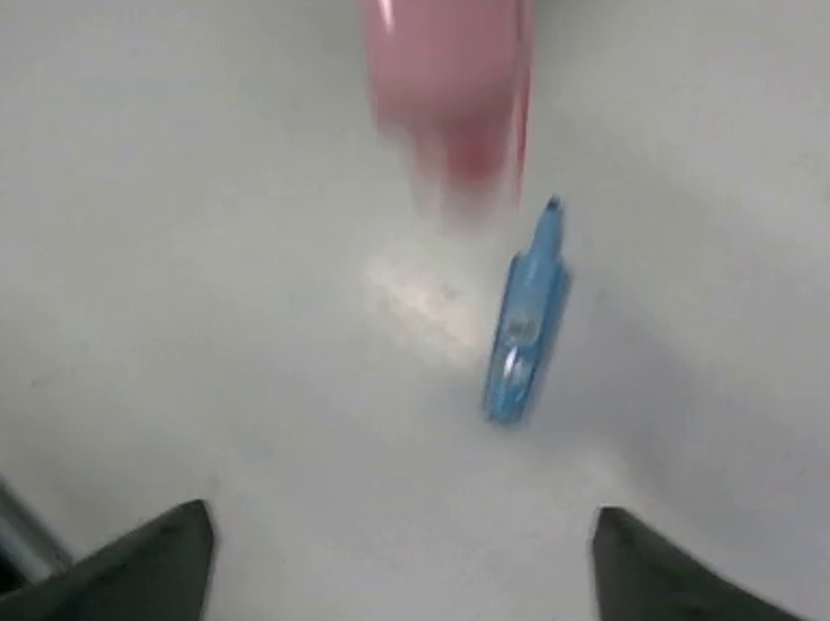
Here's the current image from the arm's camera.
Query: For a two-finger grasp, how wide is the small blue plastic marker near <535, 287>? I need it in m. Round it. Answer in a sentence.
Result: The small blue plastic marker near <535, 287> measures 0.03m across.
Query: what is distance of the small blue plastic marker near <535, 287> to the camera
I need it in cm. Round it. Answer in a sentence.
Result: The small blue plastic marker near <535, 287> has a depth from the camera of 41cm.
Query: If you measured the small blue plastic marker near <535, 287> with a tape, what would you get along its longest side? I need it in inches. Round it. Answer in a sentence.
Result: Based on the photo, the length of the small blue plastic marker near <535, 287> is estimated at 4in.
